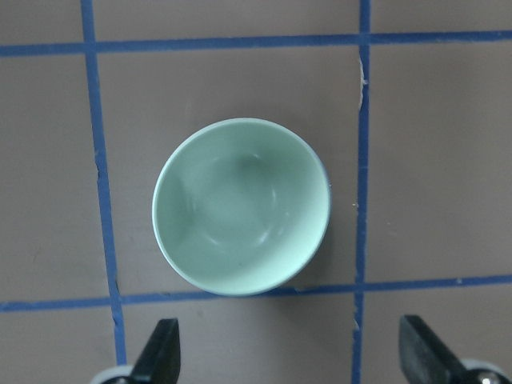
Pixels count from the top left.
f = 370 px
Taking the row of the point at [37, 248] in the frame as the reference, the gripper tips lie below it.
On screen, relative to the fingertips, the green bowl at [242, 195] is higher.
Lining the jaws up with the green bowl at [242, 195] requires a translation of 0.028 metres left and 0.035 metres up.
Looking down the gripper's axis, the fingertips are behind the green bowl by 0.186 metres.
